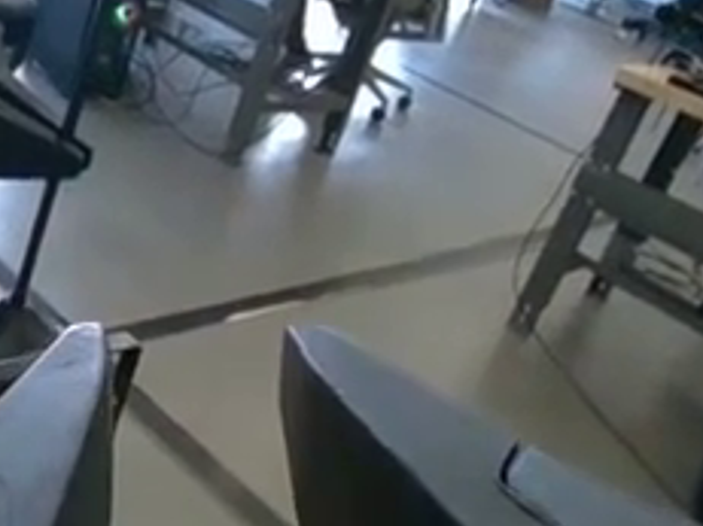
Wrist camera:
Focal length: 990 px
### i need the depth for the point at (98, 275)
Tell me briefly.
Somewhere near 2.56 meters.

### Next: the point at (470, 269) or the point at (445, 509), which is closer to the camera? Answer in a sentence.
That's the point at (445, 509).

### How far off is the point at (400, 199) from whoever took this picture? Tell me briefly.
Around 3.83 meters.

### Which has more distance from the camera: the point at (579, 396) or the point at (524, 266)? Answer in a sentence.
The point at (524, 266) is farther.

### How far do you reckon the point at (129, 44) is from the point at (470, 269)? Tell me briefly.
~1.48 meters

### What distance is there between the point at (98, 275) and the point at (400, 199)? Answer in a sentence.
My estimate is 1.54 meters.

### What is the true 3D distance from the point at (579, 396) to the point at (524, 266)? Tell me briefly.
Close to 0.81 meters.

